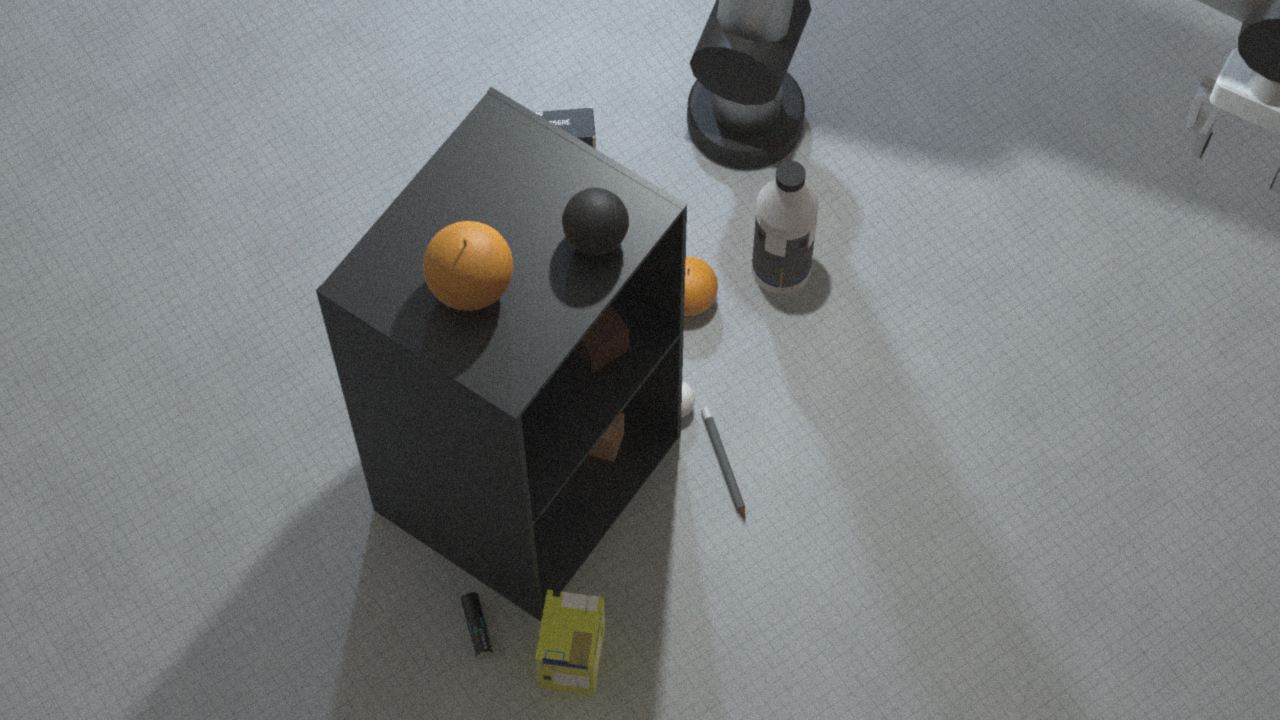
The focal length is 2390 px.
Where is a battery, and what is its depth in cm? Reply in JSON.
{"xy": [476, 625], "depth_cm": 237.3}
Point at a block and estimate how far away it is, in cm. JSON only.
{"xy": [604, 341], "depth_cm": 221.6}
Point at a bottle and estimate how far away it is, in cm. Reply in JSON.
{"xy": [785, 231], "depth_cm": 243.8}
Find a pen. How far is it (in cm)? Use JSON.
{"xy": [723, 460], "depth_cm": 246.2}
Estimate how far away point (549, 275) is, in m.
2.030
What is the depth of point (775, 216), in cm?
243.0
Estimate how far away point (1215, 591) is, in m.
2.405
